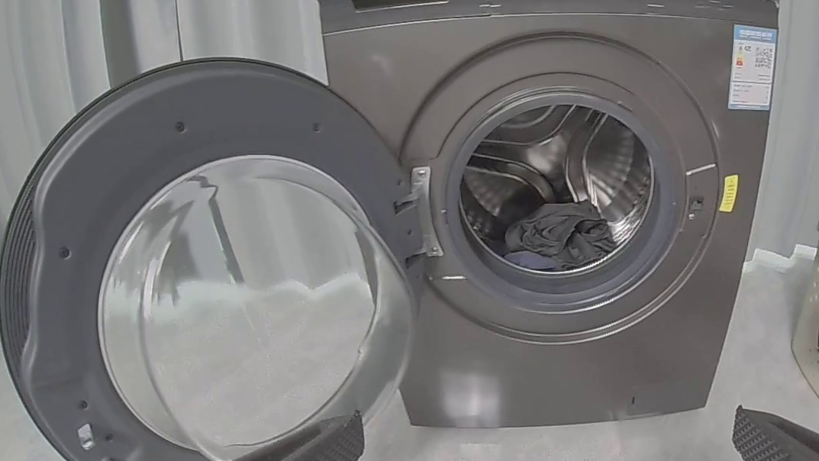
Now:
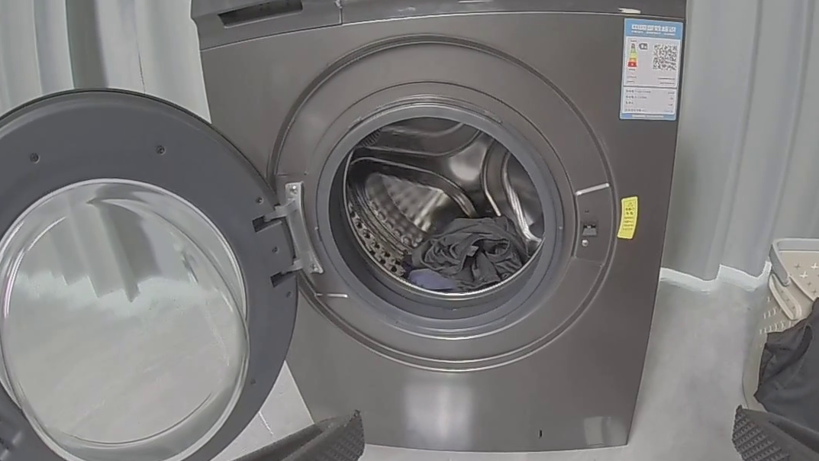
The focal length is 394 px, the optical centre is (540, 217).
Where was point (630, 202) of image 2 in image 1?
[732, 180]
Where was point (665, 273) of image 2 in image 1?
hidden
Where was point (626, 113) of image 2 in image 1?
[733, 104]
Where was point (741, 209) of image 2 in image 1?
[773, 194]
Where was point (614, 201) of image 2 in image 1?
[719, 179]
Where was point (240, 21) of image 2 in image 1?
[374, 6]
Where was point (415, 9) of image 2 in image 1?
[559, 6]
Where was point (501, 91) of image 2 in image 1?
[631, 83]
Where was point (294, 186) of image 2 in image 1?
[422, 170]
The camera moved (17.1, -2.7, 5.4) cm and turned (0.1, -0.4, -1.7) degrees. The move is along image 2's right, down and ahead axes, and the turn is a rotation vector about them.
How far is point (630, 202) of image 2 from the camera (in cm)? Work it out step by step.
Same point in image 1: (732, 180)
Lens distortion: too large to triangulate
Depth ≈ 48.1 cm
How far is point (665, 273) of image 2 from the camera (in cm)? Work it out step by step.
Same point in image 1: hidden, so can't triangulate
Depth ≈ 126.9 cm
